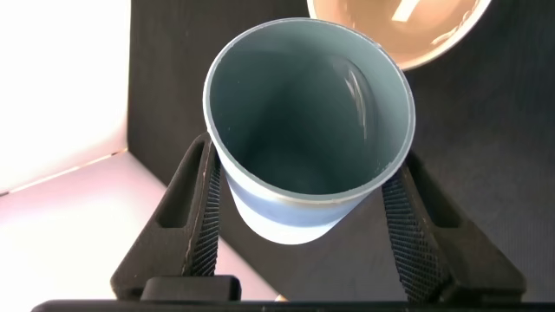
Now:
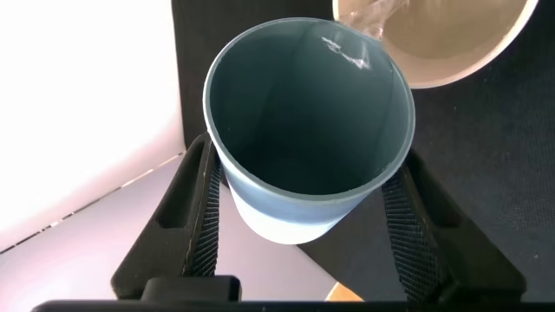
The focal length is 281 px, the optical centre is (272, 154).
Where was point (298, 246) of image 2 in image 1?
[241, 257]
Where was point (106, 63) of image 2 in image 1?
[43, 33]
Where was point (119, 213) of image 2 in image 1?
[34, 210]
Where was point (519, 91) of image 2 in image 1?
[460, 103]
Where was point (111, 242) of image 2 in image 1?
[18, 243]
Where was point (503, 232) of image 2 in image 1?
hidden
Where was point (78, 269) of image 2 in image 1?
out of view
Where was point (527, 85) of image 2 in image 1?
[467, 98]
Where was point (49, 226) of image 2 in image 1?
out of view
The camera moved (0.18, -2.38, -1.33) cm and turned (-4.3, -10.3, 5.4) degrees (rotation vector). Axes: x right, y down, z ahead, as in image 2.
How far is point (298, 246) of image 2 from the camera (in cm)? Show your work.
Same point in image 1: (241, 257)
Lens distortion: small
With the camera's turn undone = (241, 257) rotated by (4.3, 10.3, -5.4) degrees = (300, 234)
Shift in y = 234 - 246 = -12 px
Pixels from centre = 234 - 154 = 80 px
Depth = (focal length * move down - pixels from centre * move ahead) / shift = (281 * (-2.38) - 80 * (-1.33)) / (-12) = (-668.78 - (-106.4)) / (-12) = -562.38 / (-12) = 46.9 cm
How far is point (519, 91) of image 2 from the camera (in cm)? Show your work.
Same point in image 1: (460, 103)
Lens distortion: small
With the camera's turn undone = (460, 103) rotated by (4.3, 10.3, -5.4) degrees = (541, 48)
Shift in y = 48 - 91 = -43 px
Pixels from centre = 48 - 154 = -106 px
Depth = (focal length * move down - pixels from centre * move ahead) / shift = (281 * (-2.38) - (-106) * (-1.33)) / (-43) = (-668.78 - 140.98) / (-43) = -809.76 / (-43) = 18.8 cm
